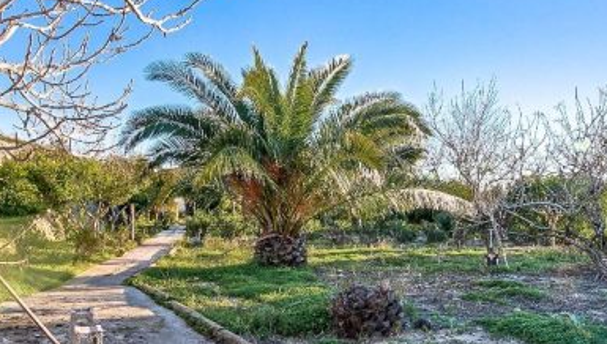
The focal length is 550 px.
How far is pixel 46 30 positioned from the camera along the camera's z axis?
434cm

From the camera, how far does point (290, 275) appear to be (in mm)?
11604

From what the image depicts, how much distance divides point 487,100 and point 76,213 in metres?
14.4

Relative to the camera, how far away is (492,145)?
47.3ft

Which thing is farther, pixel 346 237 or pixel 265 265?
pixel 346 237

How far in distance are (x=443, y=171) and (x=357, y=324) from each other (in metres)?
11.2

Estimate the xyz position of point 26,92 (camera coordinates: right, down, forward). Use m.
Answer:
(-1.93, -0.55, 3.96)

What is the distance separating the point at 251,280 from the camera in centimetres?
1116

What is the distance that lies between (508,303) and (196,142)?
8157 millimetres

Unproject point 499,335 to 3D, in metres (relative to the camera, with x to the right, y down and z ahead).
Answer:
(2.35, 1.96, 6.38)

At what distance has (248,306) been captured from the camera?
8.36 meters

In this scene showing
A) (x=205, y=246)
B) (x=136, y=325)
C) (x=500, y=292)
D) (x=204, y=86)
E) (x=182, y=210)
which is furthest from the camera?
(x=182, y=210)

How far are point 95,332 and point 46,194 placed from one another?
13579 millimetres

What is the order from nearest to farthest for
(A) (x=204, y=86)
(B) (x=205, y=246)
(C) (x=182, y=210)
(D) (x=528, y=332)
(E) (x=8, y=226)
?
(D) (x=528, y=332)
(A) (x=204, y=86)
(E) (x=8, y=226)
(B) (x=205, y=246)
(C) (x=182, y=210)

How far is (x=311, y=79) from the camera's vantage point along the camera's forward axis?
1316cm

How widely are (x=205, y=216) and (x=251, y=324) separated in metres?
16.9

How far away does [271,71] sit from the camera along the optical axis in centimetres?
1298

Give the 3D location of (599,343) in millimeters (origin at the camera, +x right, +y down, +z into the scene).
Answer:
(3281, 1893, 5818)

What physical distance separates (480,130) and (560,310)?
22.5ft

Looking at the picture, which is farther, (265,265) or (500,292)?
(265,265)

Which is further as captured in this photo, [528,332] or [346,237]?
[346,237]

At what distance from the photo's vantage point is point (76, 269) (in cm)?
1433

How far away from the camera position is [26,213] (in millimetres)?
16436
